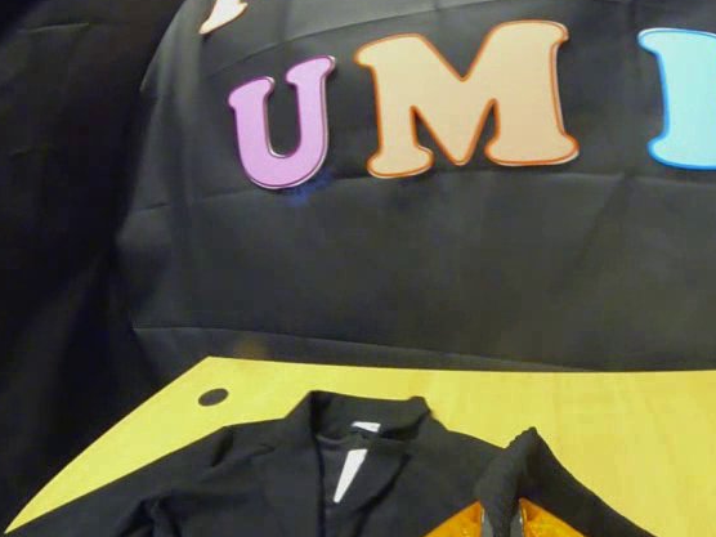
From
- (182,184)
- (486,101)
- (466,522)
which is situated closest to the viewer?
(466,522)

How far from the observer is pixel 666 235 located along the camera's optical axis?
0.528 metres

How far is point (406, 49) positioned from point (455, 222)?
0.372m

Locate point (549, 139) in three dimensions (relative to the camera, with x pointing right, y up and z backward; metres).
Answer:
(0.277, 0.245, -0.598)

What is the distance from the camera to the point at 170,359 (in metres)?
1.151

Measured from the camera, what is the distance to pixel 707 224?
1.602 feet

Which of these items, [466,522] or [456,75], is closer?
[466,522]

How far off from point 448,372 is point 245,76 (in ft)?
2.681

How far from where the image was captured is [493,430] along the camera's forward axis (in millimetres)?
434

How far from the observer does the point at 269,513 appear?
1.117 ft

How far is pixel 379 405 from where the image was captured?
507 mm

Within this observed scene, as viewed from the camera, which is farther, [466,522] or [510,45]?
[510,45]

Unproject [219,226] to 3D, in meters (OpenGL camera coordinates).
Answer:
(-0.326, 0.124, -0.951)

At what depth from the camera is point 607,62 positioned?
52.1cm

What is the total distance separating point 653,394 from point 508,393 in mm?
200

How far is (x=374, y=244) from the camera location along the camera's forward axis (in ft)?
2.588

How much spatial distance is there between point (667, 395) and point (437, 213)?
49.1 centimetres

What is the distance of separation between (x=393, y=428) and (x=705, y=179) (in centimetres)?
60.5

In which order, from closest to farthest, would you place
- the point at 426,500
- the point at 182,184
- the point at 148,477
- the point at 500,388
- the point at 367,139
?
the point at 426,500, the point at 148,477, the point at 500,388, the point at 367,139, the point at 182,184

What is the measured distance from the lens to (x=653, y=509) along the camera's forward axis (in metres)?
0.243

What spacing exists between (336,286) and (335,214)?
161 millimetres

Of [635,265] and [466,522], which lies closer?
[466,522]

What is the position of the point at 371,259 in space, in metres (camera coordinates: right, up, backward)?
(0.025, 0.021, -0.799)
